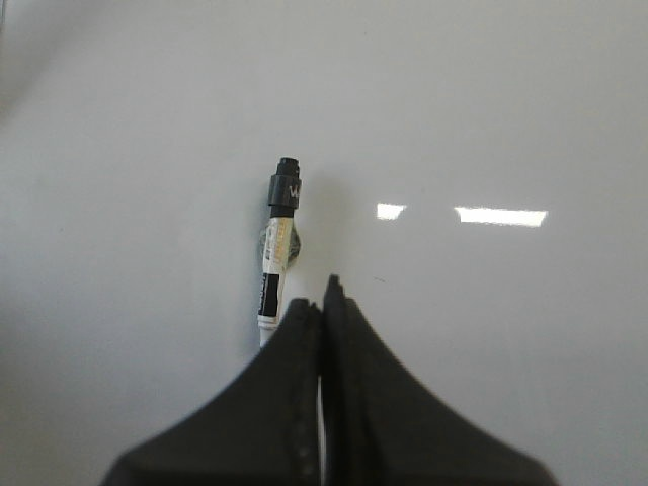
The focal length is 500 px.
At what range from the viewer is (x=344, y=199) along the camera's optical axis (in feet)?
1.193

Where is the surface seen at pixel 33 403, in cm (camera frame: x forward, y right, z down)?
(35.8, -20.8, 13.1)

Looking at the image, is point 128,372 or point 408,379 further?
point 128,372

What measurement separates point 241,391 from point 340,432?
17 mm

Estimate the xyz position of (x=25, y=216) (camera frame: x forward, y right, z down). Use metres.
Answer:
(0.367, -0.219, -0.003)

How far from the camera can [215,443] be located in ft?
0.198

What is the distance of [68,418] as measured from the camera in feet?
1.174

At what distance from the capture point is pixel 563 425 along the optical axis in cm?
34.5

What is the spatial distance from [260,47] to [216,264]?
0.545 ft

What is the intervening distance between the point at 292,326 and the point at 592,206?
31.9cm

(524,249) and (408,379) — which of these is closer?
(408,379)

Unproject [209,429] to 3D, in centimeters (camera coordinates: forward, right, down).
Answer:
(6.5, -1.5, 2.7)

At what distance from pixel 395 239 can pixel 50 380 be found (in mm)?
268

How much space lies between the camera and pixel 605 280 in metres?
0.351

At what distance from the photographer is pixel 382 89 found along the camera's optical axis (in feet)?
1.212

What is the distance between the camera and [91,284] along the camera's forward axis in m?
0.363

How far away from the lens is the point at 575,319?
0.350 metres

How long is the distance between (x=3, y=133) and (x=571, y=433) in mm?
462

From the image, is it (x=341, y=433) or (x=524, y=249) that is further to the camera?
(x=524, y=249)

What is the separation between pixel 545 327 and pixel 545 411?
0.057 meters

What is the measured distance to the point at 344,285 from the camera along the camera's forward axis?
36.0cm
